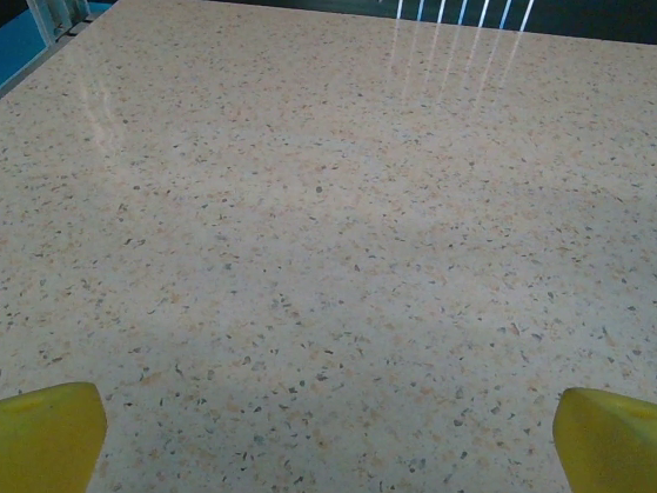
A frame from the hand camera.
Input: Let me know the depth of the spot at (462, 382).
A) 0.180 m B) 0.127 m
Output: A) 0.180 m
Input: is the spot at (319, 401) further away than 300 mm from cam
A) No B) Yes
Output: A) No
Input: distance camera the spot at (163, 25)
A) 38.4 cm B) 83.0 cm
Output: A) 38.4 cm
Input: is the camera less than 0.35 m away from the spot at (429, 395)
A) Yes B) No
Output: A) Yes
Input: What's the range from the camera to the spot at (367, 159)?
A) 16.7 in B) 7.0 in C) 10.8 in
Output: C) 10.8 in
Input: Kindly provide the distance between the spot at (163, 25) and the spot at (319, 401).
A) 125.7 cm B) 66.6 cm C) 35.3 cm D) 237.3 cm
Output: C) 35.3 cm
